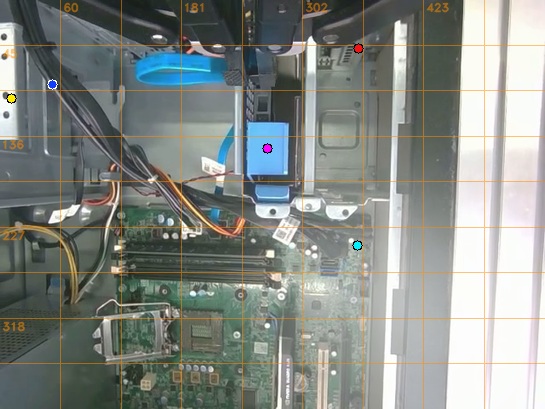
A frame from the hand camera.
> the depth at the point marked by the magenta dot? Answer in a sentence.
I'd say 0.169 m.
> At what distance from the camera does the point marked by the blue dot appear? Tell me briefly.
Estimated at 0.213 m.
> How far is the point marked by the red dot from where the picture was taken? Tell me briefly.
About 0.265 m.
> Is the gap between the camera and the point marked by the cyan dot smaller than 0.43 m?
Yes.
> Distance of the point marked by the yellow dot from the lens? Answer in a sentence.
The point marked by the yellow dot sits about 0.176 m away.
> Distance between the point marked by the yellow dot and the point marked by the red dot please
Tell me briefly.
Around 0.233 m, point to point.
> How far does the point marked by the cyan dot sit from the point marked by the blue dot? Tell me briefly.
roughly 0.262 m
